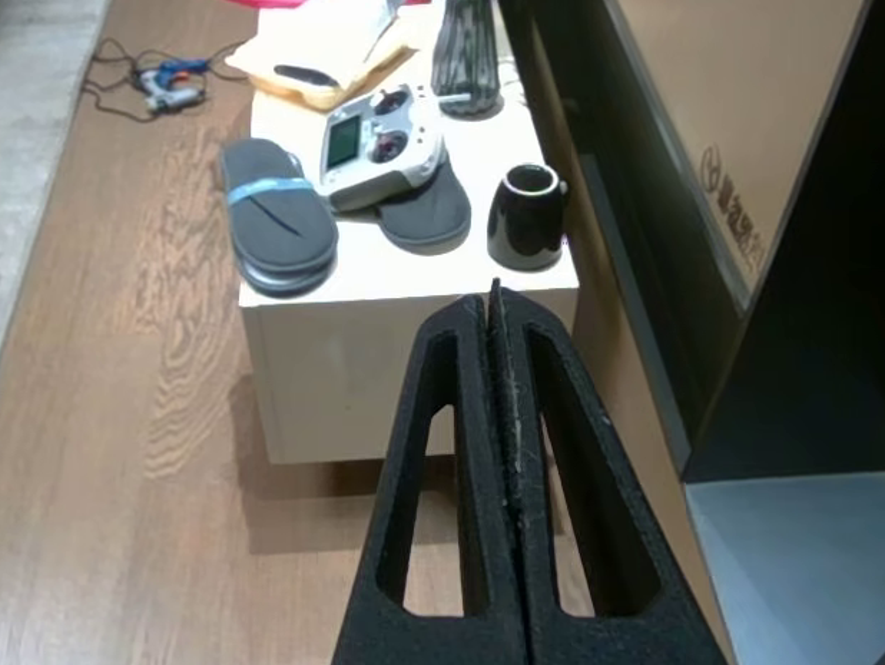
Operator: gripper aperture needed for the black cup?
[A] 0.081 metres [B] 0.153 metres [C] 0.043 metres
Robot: [A] 0.081 metres
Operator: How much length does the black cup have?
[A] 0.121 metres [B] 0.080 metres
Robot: [A] 0.121 metres
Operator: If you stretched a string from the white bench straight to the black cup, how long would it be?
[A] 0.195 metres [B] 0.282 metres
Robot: [B] 0.282 metres
